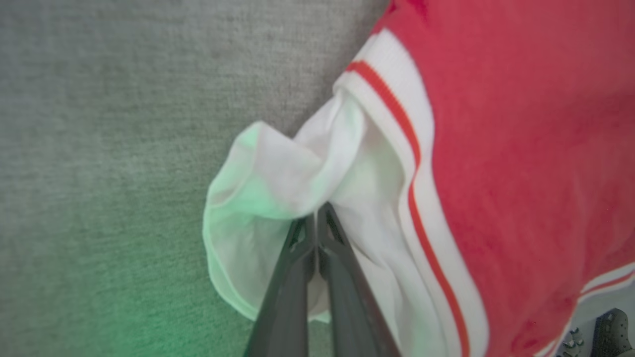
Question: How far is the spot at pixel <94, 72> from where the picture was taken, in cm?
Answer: 6.4 cm.

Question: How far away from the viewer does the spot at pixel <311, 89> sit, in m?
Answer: 0.078 m.

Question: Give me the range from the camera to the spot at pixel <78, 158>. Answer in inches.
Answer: 2.5 in.

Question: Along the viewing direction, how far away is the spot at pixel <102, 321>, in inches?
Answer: 2.9 in.

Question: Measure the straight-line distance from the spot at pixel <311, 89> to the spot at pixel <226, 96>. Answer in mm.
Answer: 26 mm.

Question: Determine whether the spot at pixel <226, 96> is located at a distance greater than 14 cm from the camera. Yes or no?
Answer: No.

